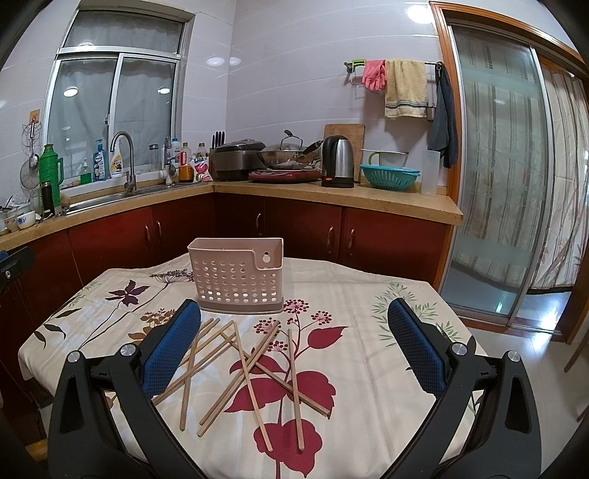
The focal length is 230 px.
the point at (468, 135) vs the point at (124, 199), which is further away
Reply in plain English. Farther: the point at (468, 135)
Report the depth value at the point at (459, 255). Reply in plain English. Close to 1234 mm.
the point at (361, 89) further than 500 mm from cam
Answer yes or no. yes
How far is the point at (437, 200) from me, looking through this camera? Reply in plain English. The depth is 788 mm.
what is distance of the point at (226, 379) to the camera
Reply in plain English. Close to 288 mm.
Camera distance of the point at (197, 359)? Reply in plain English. It's about 318 mm away.
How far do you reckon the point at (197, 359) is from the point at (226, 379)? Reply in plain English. Approximately 67 mm.
